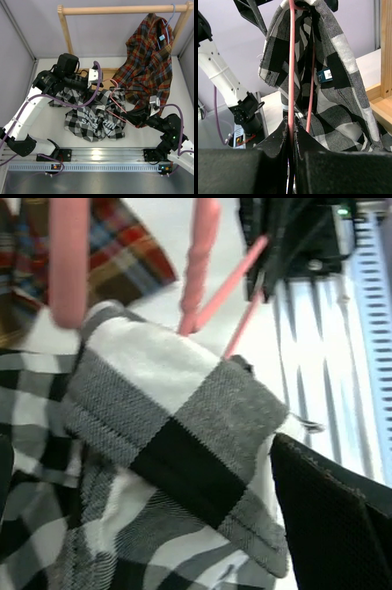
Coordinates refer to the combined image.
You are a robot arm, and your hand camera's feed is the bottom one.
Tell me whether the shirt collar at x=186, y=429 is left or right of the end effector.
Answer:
Right
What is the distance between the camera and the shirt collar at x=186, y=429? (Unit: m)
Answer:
Roughly 0.129 meters
